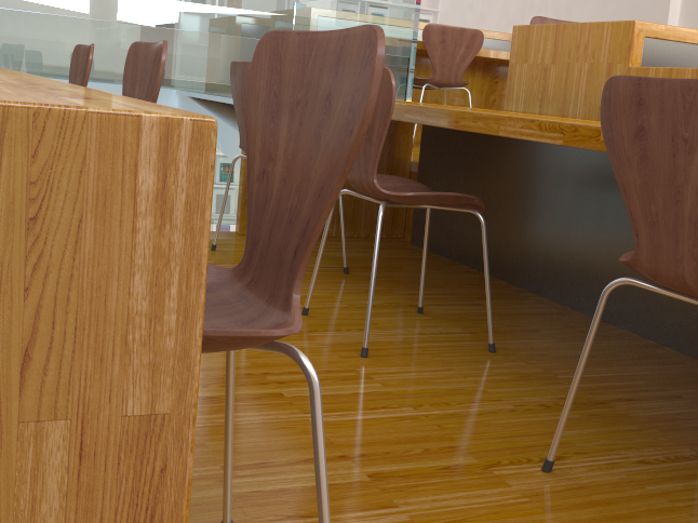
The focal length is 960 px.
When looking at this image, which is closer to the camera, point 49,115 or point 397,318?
point 49,115

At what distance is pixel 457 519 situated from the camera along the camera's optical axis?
1.47 metres

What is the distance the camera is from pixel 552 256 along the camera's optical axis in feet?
10.4

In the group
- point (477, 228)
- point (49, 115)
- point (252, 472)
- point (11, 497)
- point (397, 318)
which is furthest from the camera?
point (477, 228)

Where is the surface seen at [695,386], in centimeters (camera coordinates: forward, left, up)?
(230, -84, -30)

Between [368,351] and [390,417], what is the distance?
47cm

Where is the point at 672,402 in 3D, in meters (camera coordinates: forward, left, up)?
(2.15, -0.73, -0.32)

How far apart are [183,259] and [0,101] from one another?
0.37 feet

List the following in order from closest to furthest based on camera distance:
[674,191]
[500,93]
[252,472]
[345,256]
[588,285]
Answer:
[674,191]
[252,472]
[588,285]
[345,256]
[500,93]

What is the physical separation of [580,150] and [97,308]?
2726 mm

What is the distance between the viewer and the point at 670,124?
4.57 feet

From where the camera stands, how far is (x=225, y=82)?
3862 millimetres

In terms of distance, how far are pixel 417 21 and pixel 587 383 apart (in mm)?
2409

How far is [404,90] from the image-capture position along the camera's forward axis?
14.0 feet

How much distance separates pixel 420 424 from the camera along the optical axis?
1875 mm

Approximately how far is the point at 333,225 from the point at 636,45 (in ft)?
4.99

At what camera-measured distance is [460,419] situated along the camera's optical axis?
1.92 m

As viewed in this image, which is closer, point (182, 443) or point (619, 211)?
point (182, 443)

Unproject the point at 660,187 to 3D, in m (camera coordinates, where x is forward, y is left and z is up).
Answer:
(1.44, -0.47, 0.11)

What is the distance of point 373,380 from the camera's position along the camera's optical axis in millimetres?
2128

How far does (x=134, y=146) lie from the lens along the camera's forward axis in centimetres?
47

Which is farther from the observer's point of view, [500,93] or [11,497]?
[500,93]

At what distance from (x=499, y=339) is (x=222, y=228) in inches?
304
